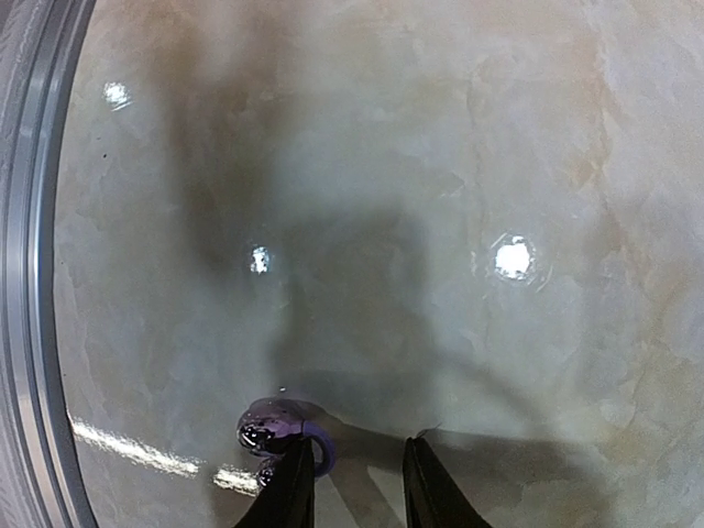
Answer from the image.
Operator: Which one is deeper in the image, point (510, 102) or point (54, 310)?
Robot: point (54, 310)
Operator: Can you tell how far point (314, 278) is from the camera?
Robot: 4.1 inches
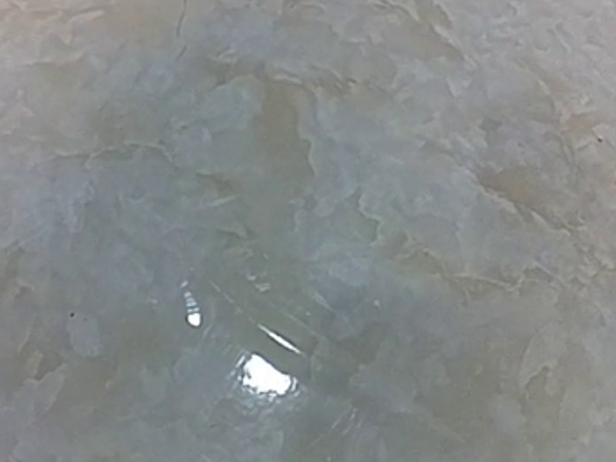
Operator: Can you tell how far point (188, 140) is from the camera?
Robot: 10.2 inches
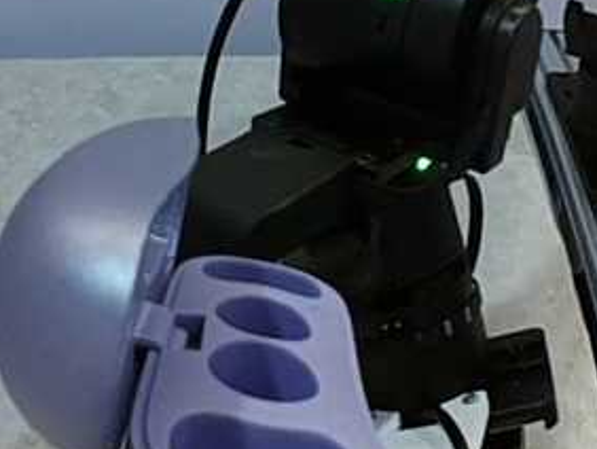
Operator: Can you tell how far point (521, 405) is from the camera?
Robot: 10.0 inches
